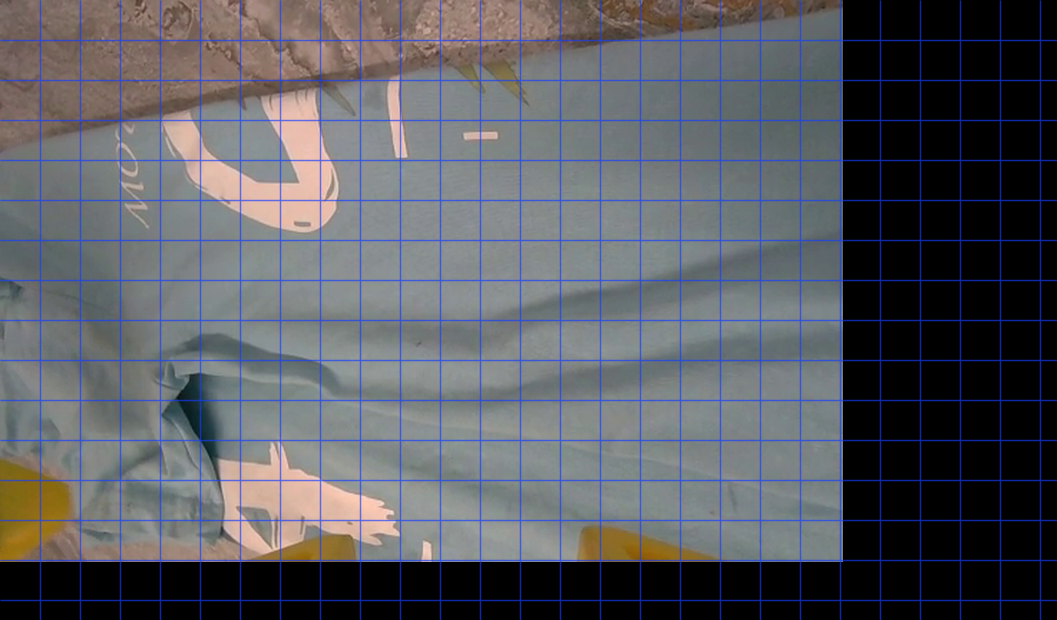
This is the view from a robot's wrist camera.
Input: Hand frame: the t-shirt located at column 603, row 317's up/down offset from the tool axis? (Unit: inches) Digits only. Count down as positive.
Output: -0.2
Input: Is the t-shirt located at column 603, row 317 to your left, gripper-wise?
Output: Nope
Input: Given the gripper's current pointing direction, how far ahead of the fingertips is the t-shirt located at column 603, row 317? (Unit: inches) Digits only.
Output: 3.7
